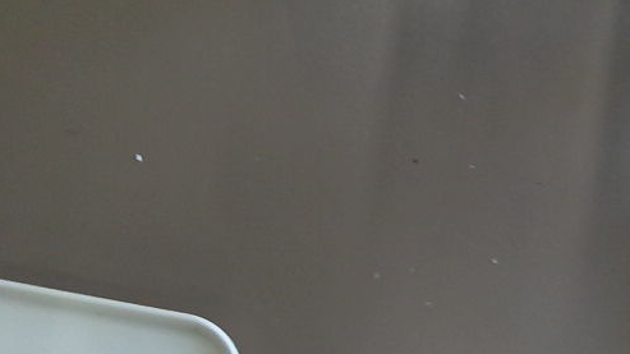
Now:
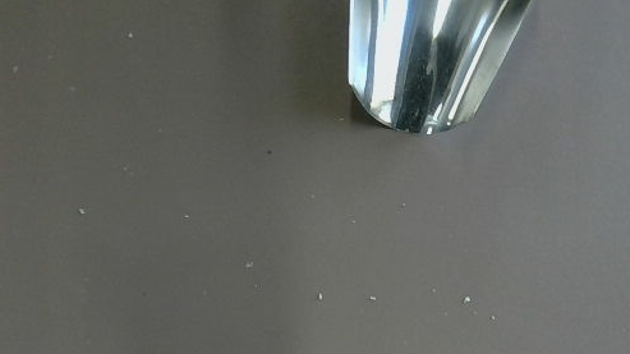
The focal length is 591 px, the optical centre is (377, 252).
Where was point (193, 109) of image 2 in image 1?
[544, 341]
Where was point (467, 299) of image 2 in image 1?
out of view
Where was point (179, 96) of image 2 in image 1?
[532, 327]
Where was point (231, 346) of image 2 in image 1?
out of view
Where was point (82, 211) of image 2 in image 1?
out of view
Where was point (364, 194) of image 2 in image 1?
out of view
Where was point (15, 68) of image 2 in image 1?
[376, 275]
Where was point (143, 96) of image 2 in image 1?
[497, 322]
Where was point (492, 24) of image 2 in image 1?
out of view
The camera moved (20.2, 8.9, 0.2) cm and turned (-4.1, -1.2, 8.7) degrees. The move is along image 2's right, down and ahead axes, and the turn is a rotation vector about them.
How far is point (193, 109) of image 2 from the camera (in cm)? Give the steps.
Same point in image 1: (544, 341)
Lens distortion: small
Corrected for the turn = (544, 341) rotated by (4.1, 1.2, -8.7) degrees = (565, 272)
Shift in x = 565 - 193 = 372 px
Pixels from centre = 565 - 377 = 188 px
Depth = (focal length · move right - pixels from centre · move ahead) / shift = (591 · 20.2 - 188 · 0.2) / 372 = (11938.2 - 37.6) / 372 = 11900.6 / 372 = 32.0 cm
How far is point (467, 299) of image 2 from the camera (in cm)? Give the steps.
Same point in image 1: out of view, so can't triangulate
Depth by eye ≈ 32.7 cm
